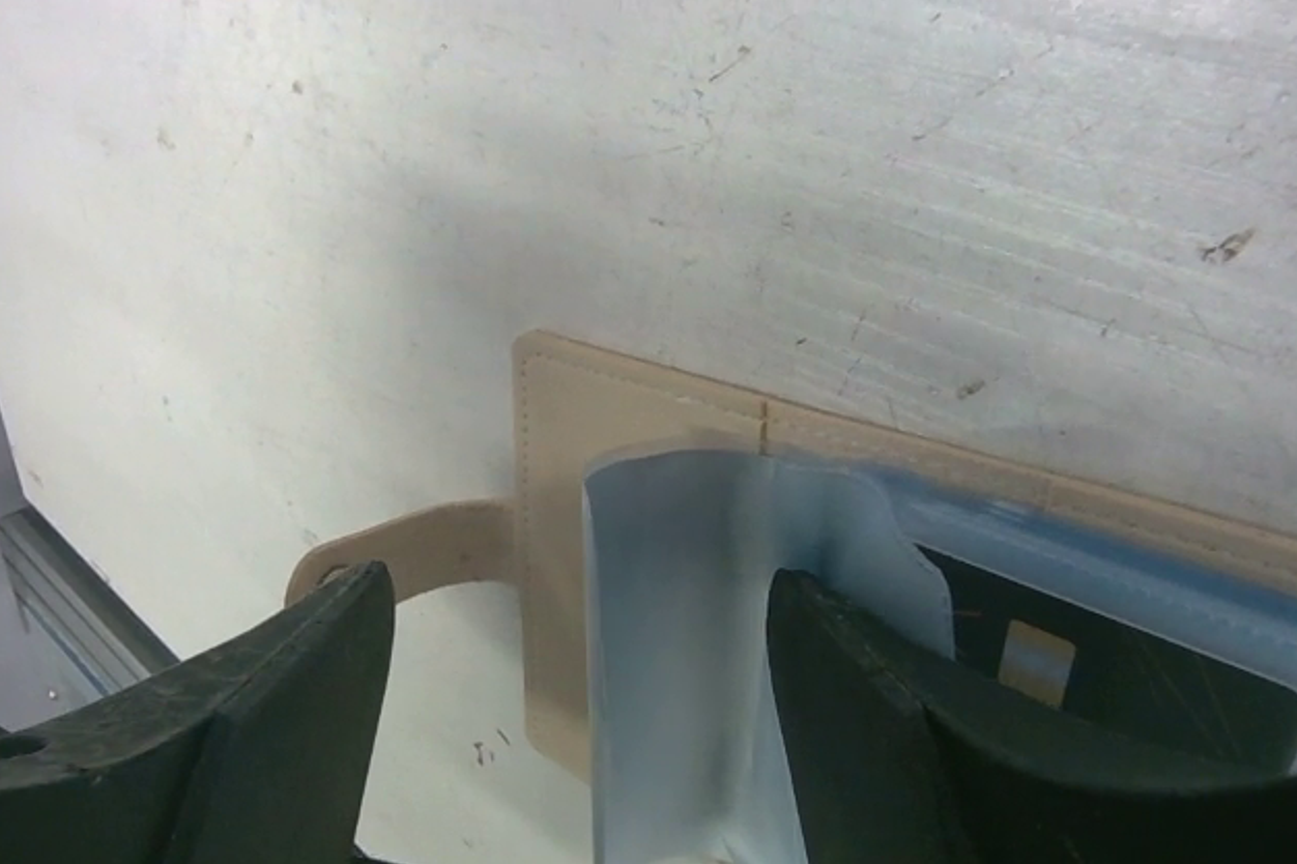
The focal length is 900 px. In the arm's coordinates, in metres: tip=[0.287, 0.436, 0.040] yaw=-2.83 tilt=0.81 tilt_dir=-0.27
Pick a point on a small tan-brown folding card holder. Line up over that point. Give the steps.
Small tan-brown folding card holder: pixel (606, 407)
Going straight down, the gripper lands at: (586, 578)
Offset right in the picture ≈ -0.018 m, after correcting for the viewing angle (in raw pixels, the point is right of the landing spot)
Offset up in the picture ≈ 0.017 m
Picture right, in the arm's axes = (cos(yaw), sin(yaw)) = (cos(-2.83), sin(-2.83)) = (-0.952, -0.307)
Picture up, in the arm's axes = (-sin(yaw), cos(yaw)) = (0.307, -0.952)
Move = offset right * picture right + offset up * picture up = -0.018 * (-0.952, -0.307) + 0.017 * (0.307, -0.952) = (0.022, -0.011) m
Goal = tip + move = (0.287, 0.436) + (0.022, -0.011) = (0.309, 0.425) m
Length of the move = sqrt(0.022^2 + (-0.011)^2) = 0.025 m
Already lined up (within 0.02 m)? 0.025 >= 0.02, so no
